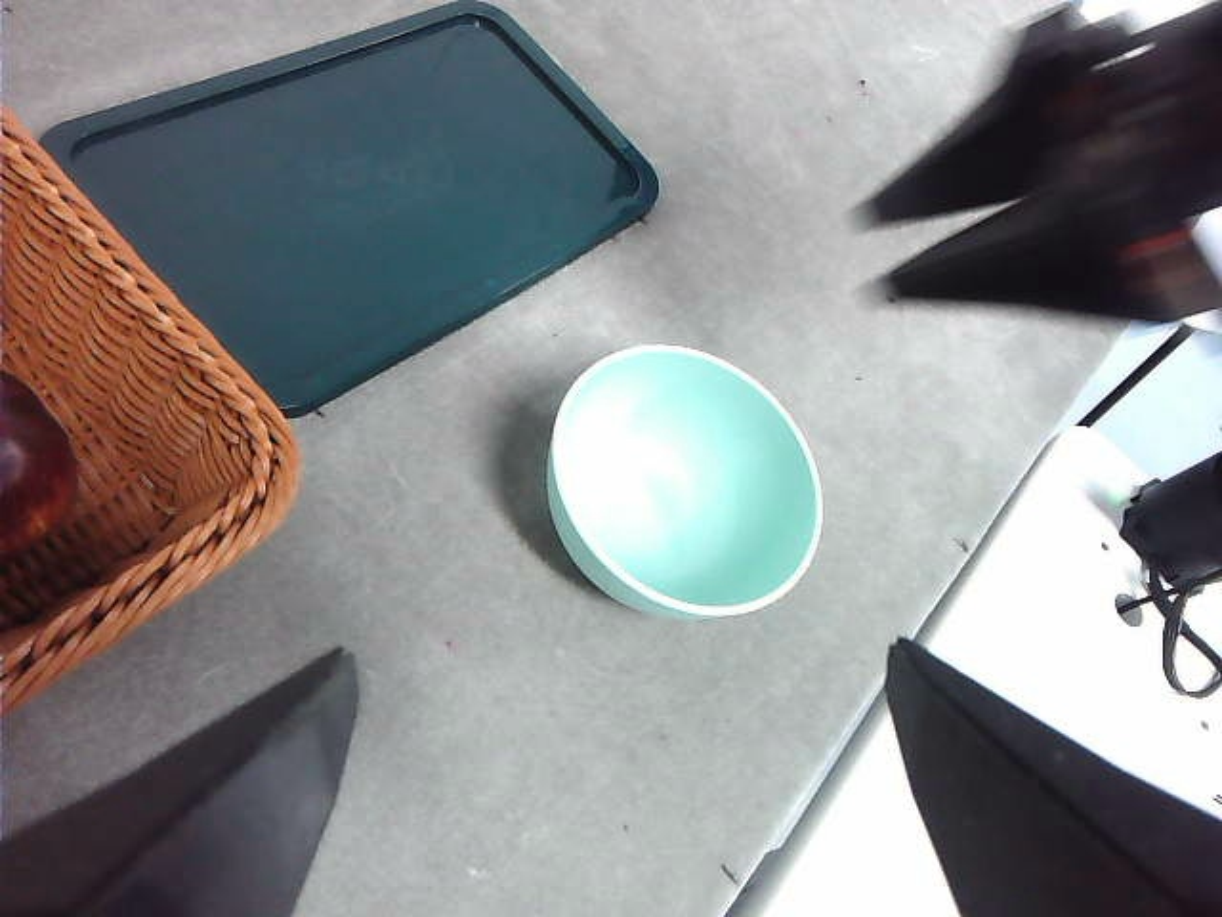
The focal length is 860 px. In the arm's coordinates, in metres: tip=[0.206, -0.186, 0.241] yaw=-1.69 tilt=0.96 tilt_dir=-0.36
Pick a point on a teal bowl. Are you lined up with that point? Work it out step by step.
Teal bowl: pixel (684, 501)
Going straight down, the gripper lands at: (429, 871)
Error right in the image: about 0.100 m
Error up in the image: about 0.162 m
Image right, in the arm's axes = (cos(yaw), sin(yaw)) = (cos(-1.69), sin(-1.69)) = (-0.119, -0.993)
Image up, in the arm's axes = (-sin(yaw), cos(yaw)) = (0.993, -0.119)
Move = error right * image right + error up * image up = 0.100 * (-0.119, -0.993) + 0.162 * (0.993, -0.119) = (0.149, -0.119) m
Target = tip + move = (0.206, -0.186) + (0.149, -0.119) = (0.355, -0.305) m
Distance to move = sqrt(0.149^2 + (-0.119)^2) = 0.191 m
Lined up (within 0.02 m)? 0.191 >= 0.02, so no
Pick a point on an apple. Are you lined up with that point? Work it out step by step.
Apple: pixel (35, 449)
Going straight down, the gripper lands at: (429, 871)
Error right in the image: about -0.137 m
Error up in the image: about 0.100 m
Image right, in the arm's axes = (cos(yaw), sin(yaw)) = (cos(-1.69), sin(-1.69)) = (-0.119, -0.993)
Image up, in the arm's axes = (-sin(yaw), cos(yaw)) = (0.993, -0.119)
Move = error right * image right + error up * image up = -0.137 * (-0.119, -0.993) + 0.100 * (0.993, -0.119) = (0.116, 0.124) m
Target = tip + move = (0.206, -0.186) + (0.116, 0.124) = (0.322, -0.062) m
Distance to move = sqrt(0.116^2 + 0.124^2) = 0.170 m
Lined up (within 0.02 m)? 0.170 >= 0.02, so no
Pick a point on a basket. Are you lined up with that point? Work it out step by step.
Basket: pixel (184, 447)
Going straight down, the gripper lands at: (429, 871)
Error right in the image: about -0.103 m
Error up in the image: about 0.123 m
Image right, in the arm's axes = (cos(yaw), sin(yaw)) = (cos(-1.69), sin(-1.69)) = (-0.119, -0.993)
Image up, in the arm's axes = (-sin(yaw), cos(yaw)) = (0.993, -0.119)
Move = error right * image right + error up * image up = -0.103 * (-0.119, -0.993) + 0.123 * (0.993, -0.119) = (0.134, 0.088) m
Target = tip + move = (0.206, -0.186) + (0.134, 0.088) = (0.340, -0.098) m
Distance to move = sqrt(0.134^2 + 0.088^2) = 0.160 m
Lined up (within 0.02 m)? 0.160 >= 0.02, so no
